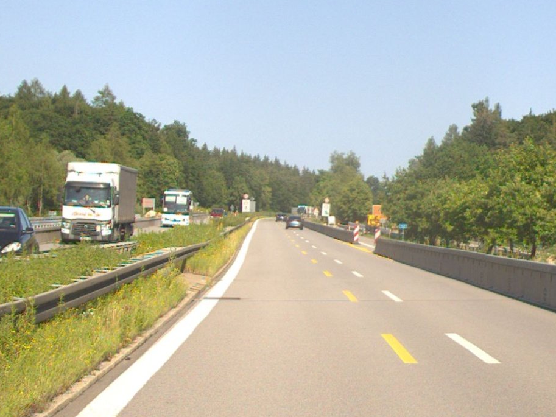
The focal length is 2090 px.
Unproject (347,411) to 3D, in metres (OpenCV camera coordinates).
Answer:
(0.56, 1.63, 16.75)

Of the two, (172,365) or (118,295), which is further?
(118,295)

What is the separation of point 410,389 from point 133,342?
16.1 feet

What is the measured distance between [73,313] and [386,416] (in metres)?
5.81

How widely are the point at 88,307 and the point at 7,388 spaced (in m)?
7.73

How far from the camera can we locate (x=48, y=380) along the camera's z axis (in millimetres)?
16714

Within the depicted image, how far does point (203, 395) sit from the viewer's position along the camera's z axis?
18232 mm

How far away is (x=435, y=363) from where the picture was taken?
22304 millimetres

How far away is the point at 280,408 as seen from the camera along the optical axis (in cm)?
1702

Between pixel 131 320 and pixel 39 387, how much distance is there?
9643 mm

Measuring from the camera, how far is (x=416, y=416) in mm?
16406

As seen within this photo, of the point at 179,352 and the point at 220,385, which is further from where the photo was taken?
the point at 179,352

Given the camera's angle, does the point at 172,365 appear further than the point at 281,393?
Yes

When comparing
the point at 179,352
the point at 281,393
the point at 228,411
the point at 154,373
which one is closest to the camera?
the point at 228,411

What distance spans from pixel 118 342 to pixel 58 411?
19.4 feet

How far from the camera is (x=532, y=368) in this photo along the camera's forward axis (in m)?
21.4

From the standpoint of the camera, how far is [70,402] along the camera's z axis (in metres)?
16.7

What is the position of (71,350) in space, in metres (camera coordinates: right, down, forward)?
(-1.94, 1.32, 19.61)

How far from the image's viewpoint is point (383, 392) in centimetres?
1853

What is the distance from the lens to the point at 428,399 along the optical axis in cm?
1776

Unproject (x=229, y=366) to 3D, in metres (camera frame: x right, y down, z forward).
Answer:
(-0.51, 1.62, 21.63)

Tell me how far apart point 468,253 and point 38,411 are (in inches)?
1769

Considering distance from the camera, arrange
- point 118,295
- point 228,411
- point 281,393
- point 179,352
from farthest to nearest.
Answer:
point 118,295, point 179,352, point 281,393, point 228,411
